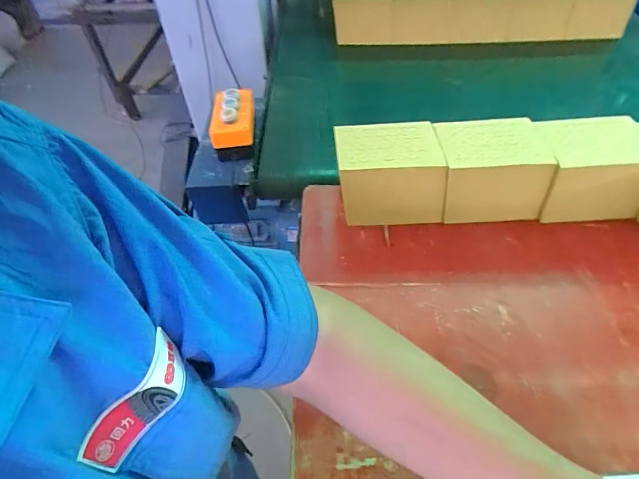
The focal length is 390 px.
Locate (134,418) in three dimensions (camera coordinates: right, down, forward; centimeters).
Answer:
(-9.3, 9.1, 19.5)

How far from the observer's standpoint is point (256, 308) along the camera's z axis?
0.795ft

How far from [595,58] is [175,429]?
1.274 meters

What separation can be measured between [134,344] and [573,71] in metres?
1.260

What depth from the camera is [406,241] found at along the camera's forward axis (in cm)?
62.1

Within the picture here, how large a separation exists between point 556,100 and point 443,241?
796 millimetres

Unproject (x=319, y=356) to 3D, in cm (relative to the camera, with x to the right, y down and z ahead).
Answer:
(0.0, 8.4, 27.7)

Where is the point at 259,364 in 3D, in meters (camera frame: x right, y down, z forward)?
(-0.039, 0.080, 0.248)

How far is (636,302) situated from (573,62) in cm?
77.3

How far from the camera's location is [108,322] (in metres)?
0.177

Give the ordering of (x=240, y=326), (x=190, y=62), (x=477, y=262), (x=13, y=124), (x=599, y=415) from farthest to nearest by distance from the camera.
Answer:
1. (x=190, y=62)
2. (x=477, y=262)
3. (x=599, y=415)
4. (x=240, y=326)
5. (x=13, y=124)

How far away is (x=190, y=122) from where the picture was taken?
138.9 centimetres

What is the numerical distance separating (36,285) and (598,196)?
0.721 metres

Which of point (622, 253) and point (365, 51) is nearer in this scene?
point (622, 253)

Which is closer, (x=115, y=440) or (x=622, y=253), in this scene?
(x=115, y=440)

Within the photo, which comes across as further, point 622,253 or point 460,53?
point 460,53

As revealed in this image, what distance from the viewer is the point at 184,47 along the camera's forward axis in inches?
44.79

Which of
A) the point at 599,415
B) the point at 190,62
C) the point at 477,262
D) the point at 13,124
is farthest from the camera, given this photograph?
the point at 190,62

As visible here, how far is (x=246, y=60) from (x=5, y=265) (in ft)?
3.652

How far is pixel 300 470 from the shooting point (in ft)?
1.364

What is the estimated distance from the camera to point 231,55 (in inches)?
44.20

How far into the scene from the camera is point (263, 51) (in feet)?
3.665

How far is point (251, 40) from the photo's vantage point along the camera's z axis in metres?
1.069
